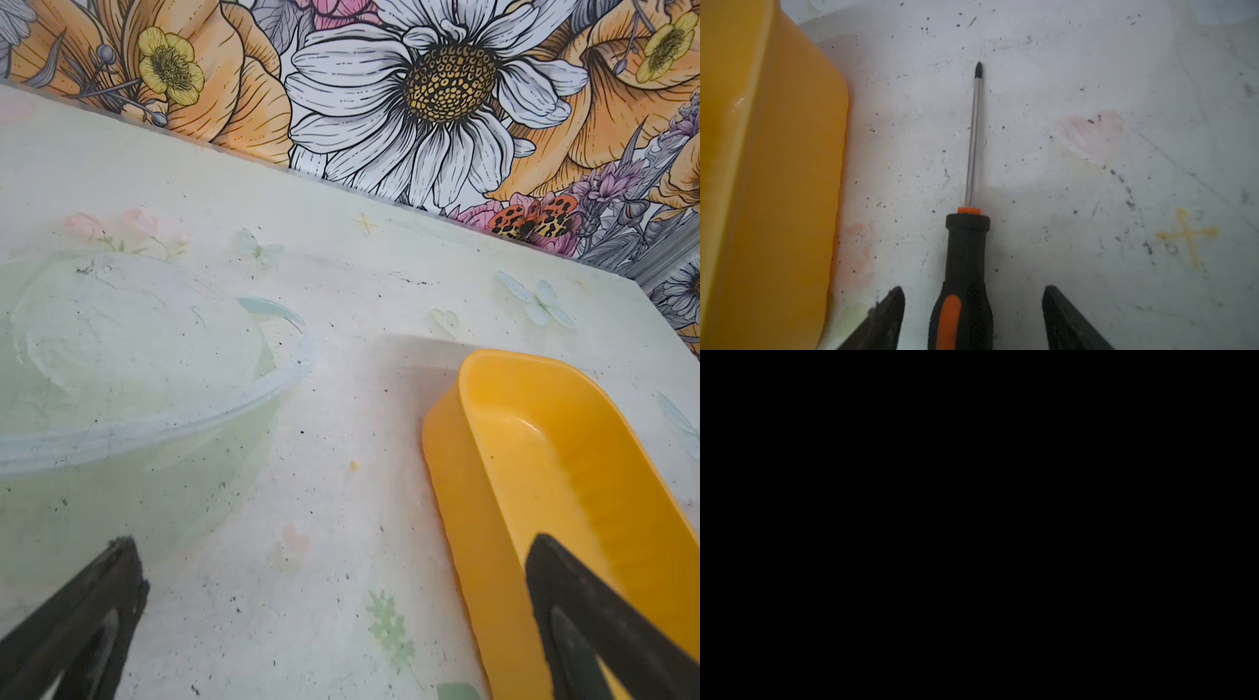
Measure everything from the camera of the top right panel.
Forward gap along the tool axis between gripper tips and the screwdriver at pixel (x=966, y=257) in centimeters? Roughly is fine. Leave out the unit.
Answer: 1
